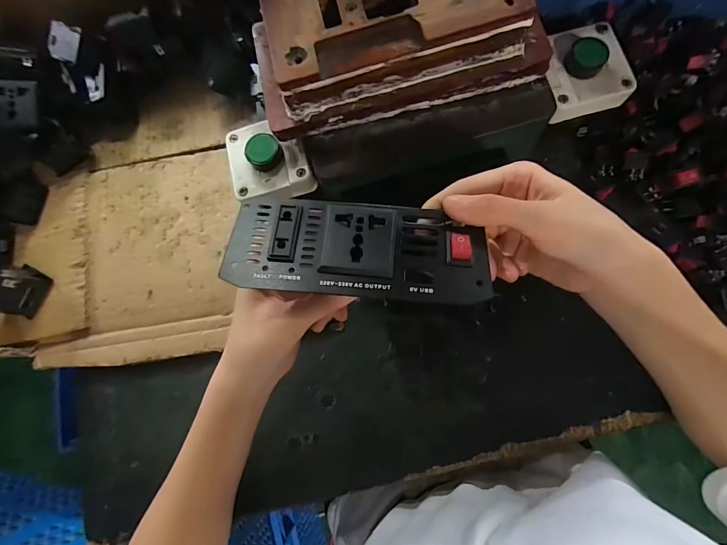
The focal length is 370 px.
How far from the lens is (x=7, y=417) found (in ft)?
3.141

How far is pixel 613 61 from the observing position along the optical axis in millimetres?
295

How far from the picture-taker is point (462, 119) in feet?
0.931

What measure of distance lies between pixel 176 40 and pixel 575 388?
1.562 feet

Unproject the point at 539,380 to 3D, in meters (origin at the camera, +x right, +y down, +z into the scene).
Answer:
(0.145, 0.089, 0.306)

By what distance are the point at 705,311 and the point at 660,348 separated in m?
0.034

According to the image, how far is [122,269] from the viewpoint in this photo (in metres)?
0.355

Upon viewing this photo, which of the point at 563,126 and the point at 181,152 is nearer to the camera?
the point at 563,126

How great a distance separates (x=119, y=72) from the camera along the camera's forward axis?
36.0 centimetres

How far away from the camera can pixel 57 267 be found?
0.359m

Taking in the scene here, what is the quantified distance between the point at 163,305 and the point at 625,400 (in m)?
0.406

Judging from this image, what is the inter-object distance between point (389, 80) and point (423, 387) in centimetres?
24.2

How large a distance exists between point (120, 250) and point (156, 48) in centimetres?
19.9

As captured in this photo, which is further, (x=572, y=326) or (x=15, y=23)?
(x=15, y=23)

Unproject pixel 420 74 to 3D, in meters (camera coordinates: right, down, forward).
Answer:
(0.042, -0.146, 0.274)

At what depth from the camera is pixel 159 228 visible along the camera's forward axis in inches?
14.45

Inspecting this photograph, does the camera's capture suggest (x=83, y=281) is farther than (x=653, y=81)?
Yes

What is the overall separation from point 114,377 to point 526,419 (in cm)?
36.5

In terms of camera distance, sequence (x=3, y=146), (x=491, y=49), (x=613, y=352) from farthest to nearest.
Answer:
(x=3, y=146) > (x=613, y=352) > (x=491, y=49)

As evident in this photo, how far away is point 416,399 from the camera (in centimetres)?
30.9

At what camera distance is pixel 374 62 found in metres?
0.255

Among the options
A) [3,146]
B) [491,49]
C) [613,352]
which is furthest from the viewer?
[3,146]

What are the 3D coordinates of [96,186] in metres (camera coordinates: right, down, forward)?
(-0.272, -0.087, 0.379)
